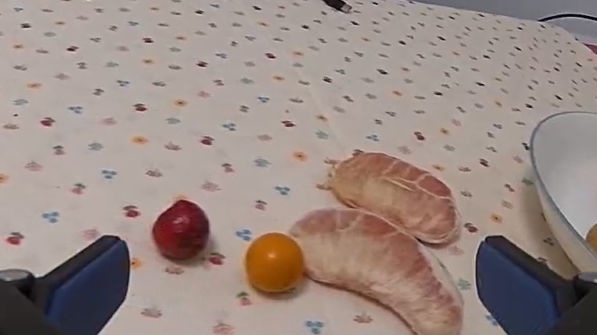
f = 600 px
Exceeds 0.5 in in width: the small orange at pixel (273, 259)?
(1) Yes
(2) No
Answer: 1
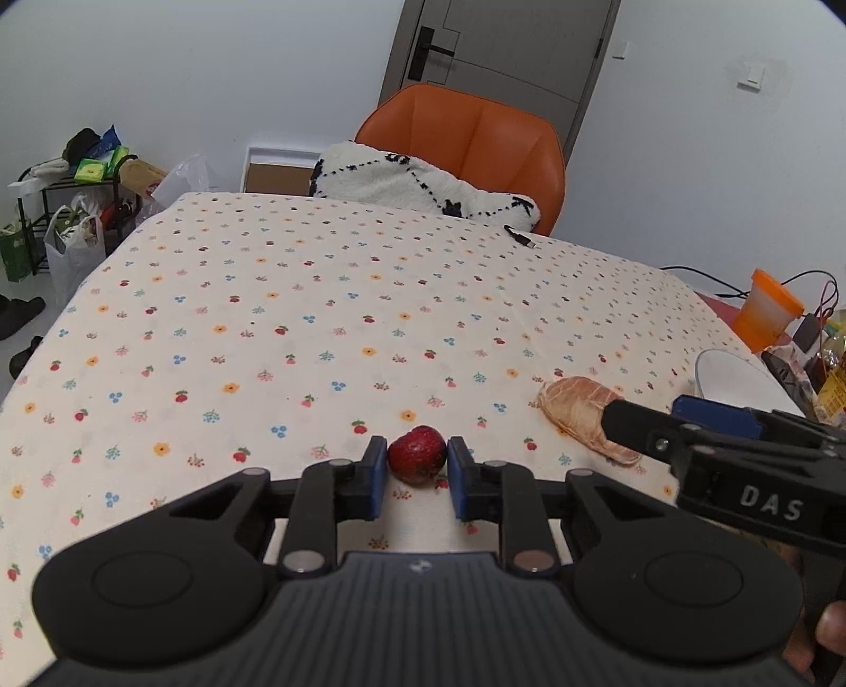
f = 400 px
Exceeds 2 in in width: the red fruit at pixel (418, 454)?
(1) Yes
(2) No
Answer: 2
